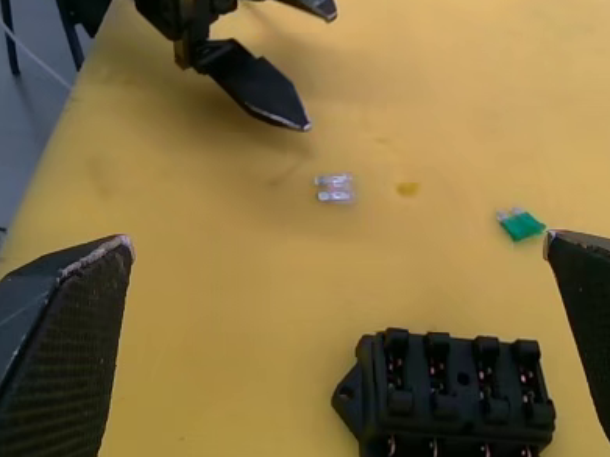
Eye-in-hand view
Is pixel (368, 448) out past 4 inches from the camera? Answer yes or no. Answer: Yes.
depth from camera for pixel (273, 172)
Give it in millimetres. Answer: 304 millimetres.
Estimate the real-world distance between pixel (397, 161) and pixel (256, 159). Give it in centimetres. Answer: 7.3 centimetres.
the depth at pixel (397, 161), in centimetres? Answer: 32.0 centimetres.
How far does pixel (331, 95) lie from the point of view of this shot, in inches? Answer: 13.8 inches.
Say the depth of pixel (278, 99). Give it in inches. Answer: 12.5 inches.
